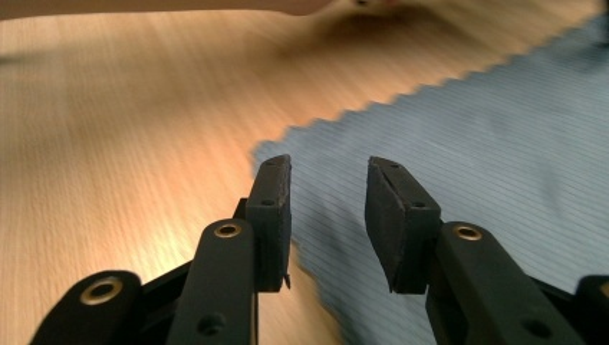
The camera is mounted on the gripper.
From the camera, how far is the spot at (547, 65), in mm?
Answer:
Around 159 millimeters
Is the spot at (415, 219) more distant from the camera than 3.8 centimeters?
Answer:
Yes
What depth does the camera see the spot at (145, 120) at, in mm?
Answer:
Around 151 millimeters
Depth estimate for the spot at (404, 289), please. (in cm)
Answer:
Around 7.5 centimeters
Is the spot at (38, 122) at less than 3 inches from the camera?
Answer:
No
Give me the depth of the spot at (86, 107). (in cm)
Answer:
Around 15.8 centimeters
